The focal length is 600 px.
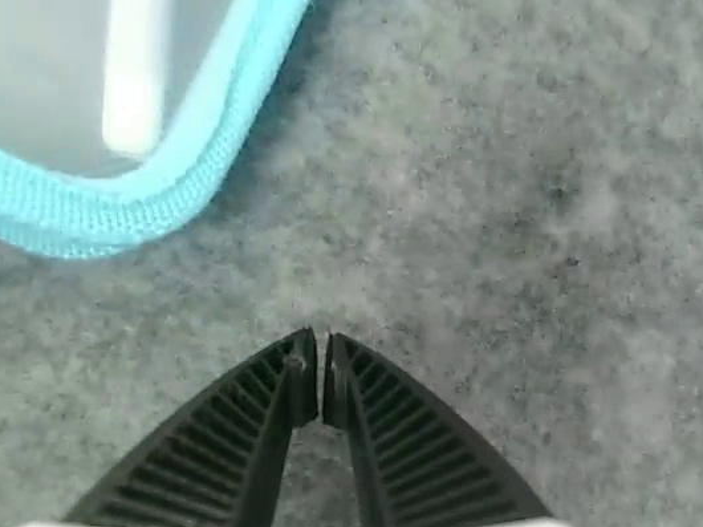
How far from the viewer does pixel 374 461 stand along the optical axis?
0.311 ft

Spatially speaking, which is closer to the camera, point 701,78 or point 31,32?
point 31,32

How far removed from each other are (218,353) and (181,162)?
0.141 ft

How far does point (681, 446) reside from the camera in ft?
0.514

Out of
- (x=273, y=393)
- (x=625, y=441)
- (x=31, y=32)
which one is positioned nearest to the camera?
(x=273, y=393)

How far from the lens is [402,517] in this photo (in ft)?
0.274

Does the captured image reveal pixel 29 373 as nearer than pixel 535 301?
Yes

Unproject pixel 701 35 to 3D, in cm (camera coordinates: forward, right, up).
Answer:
(16.7, 9.9, 6.5)

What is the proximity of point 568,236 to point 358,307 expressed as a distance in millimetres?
59

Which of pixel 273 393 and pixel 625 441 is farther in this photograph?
pixel 625 441

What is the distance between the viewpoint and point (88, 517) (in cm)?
8.2

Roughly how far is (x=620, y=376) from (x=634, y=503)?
0.032 metres

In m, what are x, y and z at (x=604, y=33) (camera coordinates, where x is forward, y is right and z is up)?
(0.161, 0.069, 0.063)

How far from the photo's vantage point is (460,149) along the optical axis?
151mm

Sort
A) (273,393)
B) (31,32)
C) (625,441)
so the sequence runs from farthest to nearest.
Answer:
(625,441)
(31,32)
(273,393)

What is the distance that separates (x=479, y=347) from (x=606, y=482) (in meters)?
0.048

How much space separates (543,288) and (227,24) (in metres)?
0.099

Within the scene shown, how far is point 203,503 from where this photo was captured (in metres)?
0.087

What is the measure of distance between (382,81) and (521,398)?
0.283 ft

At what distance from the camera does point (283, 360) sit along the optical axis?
120 mm

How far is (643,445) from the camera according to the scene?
0.154m

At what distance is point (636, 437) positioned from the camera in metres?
0.154

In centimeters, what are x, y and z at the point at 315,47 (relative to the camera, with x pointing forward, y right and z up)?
(14.5, -0.9, 5.2)
